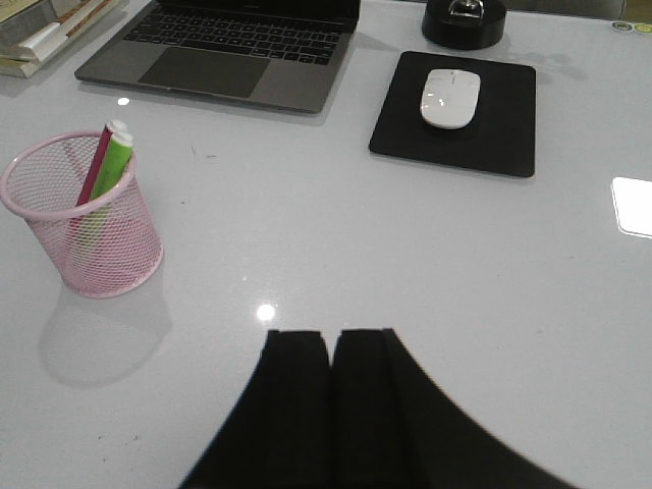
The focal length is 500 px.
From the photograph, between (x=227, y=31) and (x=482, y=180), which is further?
(x=227, y=31)

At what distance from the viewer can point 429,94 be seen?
54.9cm

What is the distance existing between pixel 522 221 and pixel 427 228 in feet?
0.281

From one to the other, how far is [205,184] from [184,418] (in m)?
0.229

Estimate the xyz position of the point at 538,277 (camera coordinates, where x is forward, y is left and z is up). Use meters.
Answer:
(0.410, -0.175, -0.036)

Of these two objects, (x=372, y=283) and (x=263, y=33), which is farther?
(x=263, y=33)

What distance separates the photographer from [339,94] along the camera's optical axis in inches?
23.17

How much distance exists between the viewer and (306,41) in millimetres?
651

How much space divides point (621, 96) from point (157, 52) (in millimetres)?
557

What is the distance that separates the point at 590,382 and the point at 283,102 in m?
0.400

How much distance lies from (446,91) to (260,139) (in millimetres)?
209

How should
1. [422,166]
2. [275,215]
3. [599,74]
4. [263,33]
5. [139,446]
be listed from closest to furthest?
[139,446] < [275,215] < [422,166] < [599,74] < [263,33]

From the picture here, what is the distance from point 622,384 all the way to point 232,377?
0.889 ft

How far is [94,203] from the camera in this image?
33.3 centimetres

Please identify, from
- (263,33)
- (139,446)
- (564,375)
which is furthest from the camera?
(263,33)

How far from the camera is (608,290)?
0.401 meters

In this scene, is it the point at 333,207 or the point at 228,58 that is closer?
the point at 333,207

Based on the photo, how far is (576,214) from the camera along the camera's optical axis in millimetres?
456

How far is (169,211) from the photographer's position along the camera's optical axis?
465mm

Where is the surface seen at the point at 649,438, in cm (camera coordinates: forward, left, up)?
(32.5, -21.1, -13.3)

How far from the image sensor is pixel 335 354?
10.7cm

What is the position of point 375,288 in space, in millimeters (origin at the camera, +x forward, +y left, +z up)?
(405, -43, -45)

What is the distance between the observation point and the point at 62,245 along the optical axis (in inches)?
13.91
